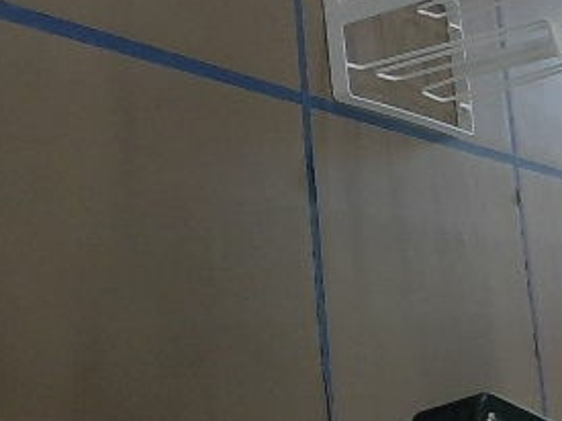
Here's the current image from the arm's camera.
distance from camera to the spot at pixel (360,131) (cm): 74.7
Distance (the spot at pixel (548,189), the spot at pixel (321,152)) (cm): 48.0
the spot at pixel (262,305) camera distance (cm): 61.1
